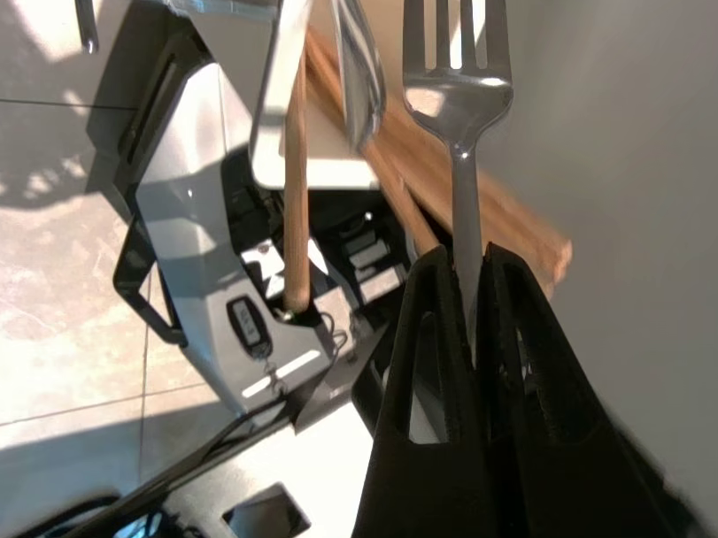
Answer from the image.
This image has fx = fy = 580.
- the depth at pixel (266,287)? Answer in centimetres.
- 75.7 centimetres
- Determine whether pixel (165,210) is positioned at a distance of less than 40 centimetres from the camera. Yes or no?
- No
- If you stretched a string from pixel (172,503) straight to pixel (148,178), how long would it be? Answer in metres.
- 0.330 metres
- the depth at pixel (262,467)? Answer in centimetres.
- 45.1 centimetres
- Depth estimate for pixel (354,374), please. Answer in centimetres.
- 46.4 centimetres
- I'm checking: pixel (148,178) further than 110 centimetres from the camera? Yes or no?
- No
